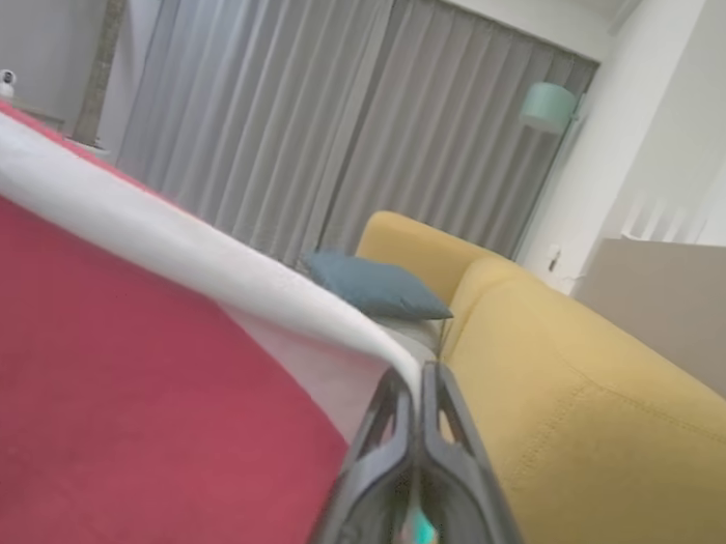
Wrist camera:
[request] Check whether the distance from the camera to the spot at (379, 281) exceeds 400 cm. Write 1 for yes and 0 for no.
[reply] 0
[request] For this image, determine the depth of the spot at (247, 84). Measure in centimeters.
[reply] I'd say 399.4 cm.
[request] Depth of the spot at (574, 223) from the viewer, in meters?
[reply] Looks like 2.171 m.
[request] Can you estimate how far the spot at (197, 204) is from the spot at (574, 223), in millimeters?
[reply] About 2888 mm, straight-line.
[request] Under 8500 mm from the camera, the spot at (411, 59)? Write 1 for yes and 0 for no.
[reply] 1
